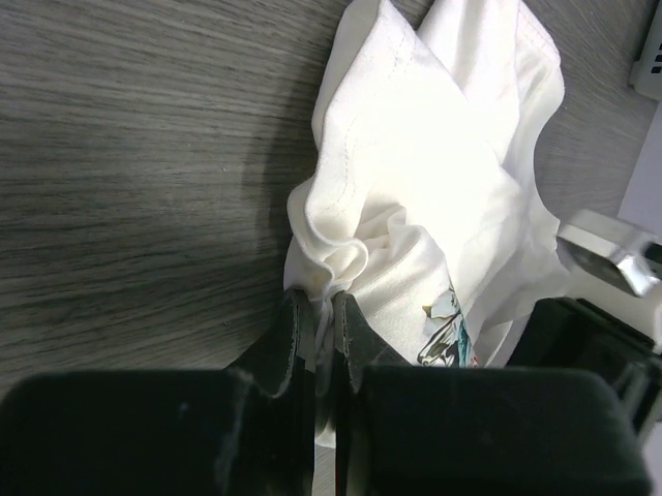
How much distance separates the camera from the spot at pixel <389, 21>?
13.1 centimetres
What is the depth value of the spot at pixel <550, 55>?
23.8 centimetres
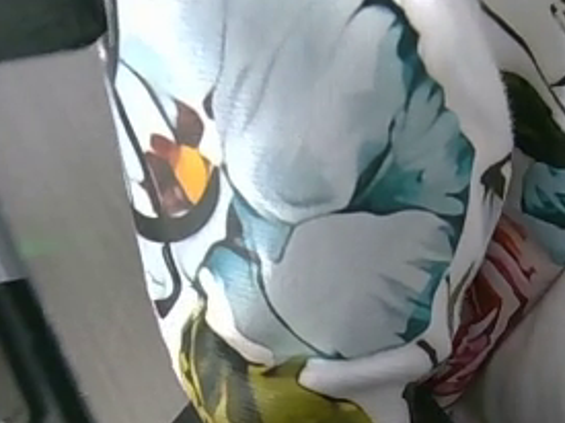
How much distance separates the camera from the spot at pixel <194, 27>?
8.7 centimetres
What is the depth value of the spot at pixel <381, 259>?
9.2 centimetres
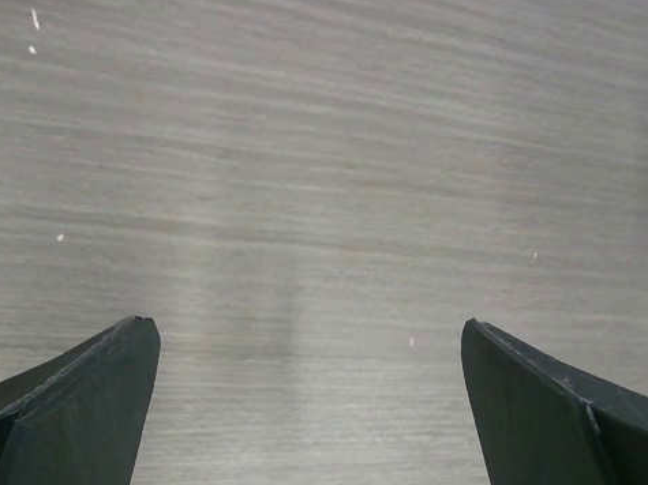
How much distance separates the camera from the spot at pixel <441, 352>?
32.5 centimetres
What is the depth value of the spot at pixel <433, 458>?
31.0 centimetres
